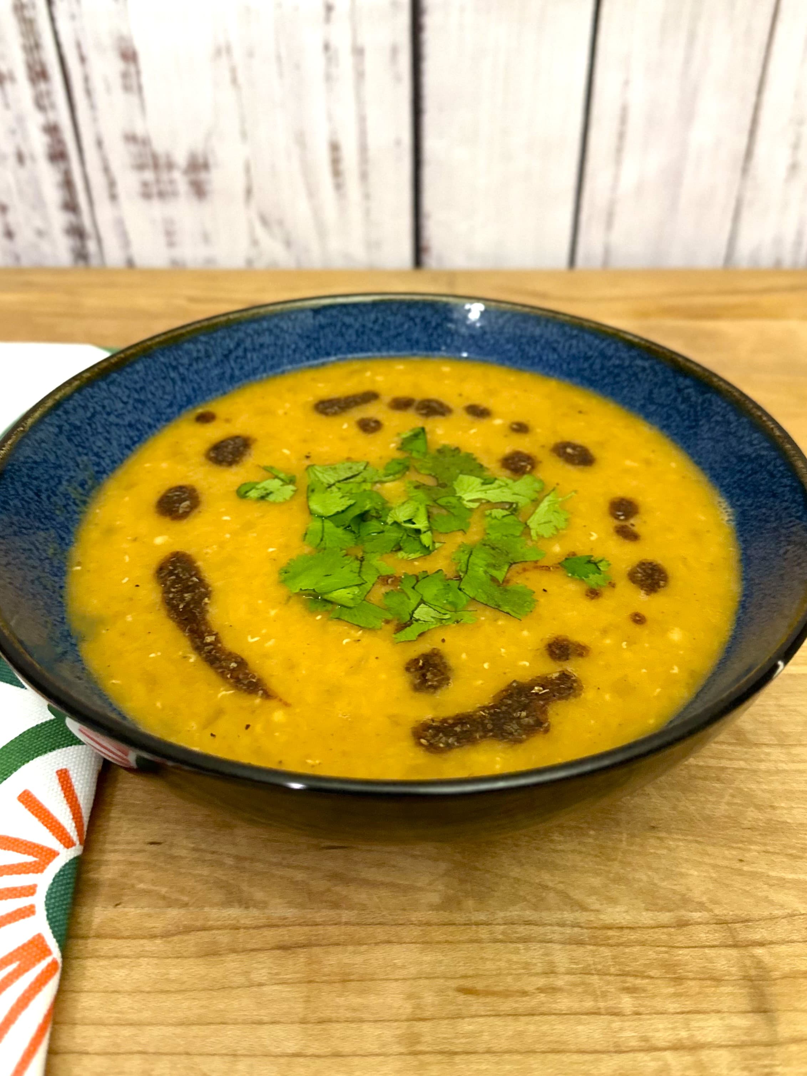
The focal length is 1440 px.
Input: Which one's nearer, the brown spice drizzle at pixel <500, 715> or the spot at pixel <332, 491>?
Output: The brown spice drizzle at pixel <500, 715>.
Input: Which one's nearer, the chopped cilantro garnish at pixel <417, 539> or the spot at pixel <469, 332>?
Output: The chopped cilantro garnish at pixel <417, 539>.
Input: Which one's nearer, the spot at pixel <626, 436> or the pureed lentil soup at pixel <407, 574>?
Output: The pureed lentil soup at pixel <407, 574>.
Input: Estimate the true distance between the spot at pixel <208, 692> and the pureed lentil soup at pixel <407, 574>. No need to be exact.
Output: About 2 inches.
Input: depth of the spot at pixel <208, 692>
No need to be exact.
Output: About 12 inches.
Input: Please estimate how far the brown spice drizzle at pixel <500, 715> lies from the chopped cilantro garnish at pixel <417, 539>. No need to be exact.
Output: About 2 inches.
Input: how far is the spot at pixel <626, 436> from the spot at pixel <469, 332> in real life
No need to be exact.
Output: About 2 inches.
